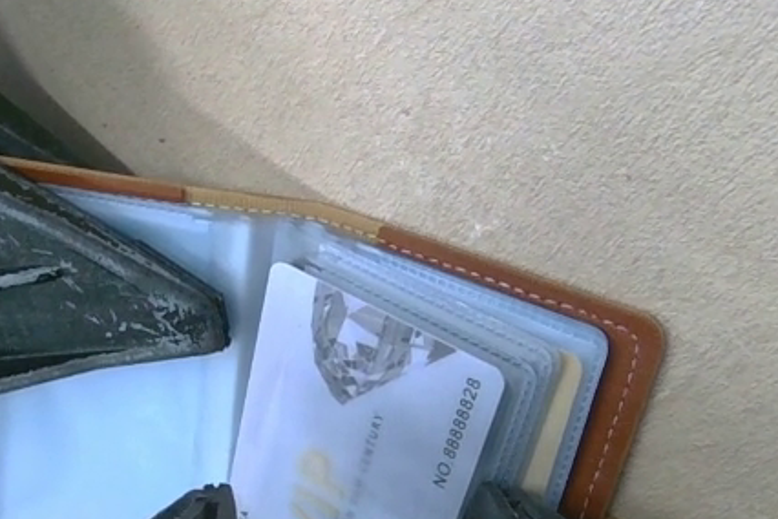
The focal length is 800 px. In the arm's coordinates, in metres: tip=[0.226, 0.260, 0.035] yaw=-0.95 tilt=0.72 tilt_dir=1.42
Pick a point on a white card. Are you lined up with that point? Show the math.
White card: pixel (373, 401)
Spot straight below the gripper: (392, 448)
Error right in the picture ≈ -0.004 m
Error up in the picture ≈ 0.009 m
Picture right, in the arm's axes = (cos(yaw), sin(yaw)) = (cos(-0.95), sin(-0.95)) = (0.582, -0.813)
Picture up, in the arm's axes = (-sin(yaw), cos(yaw)) = (0.813, 0.582)
Move = error right · picture right + error up · picture up = -0.004 · (0.582, -0.813) + 0.009 · (0.813, 0.582) = (0.005, 0.008) m
Target = tip + move = (0.226, 0.260) + (0.005, 0.008) = (0.231, 0.268) m
Length of the move = √(0.005² + 0.008²) = 0.009 m
Lined up (within 0.02 m)? 0.009 < 0.02, so yes
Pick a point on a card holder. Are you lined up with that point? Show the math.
Card holder: pixel (227, 233)
Spot straight below the gripper: (392, 448)
Error right in the picture ≈ -0.040 m
Error up in the picture ≈ 0.038 m
Picture right, in the arm's axes = (cos(yaw), sin(yaw)) = (cos(-0.95), sin(-0.95)) = (0.582, -0.813)
Picture up, in the arm's axes = (-sin(yaw), cos(yaw)) = (0.813, 0.582)
Move = error right · picture right + error up · picture up = -0.040 · (0.582, -0.813) + 0.038 · (0.813, 0.582) = (0.008, 0.055) m
Target = tip + move = (0.226, 0.260) + (0.008, 0.055) = (0.234, 0.315) m
Length of the move = √(0.008² + 0.055²) = 0.056 m
Lined up (within 0.02 m)? 0.056 ≥ 0.02, so no
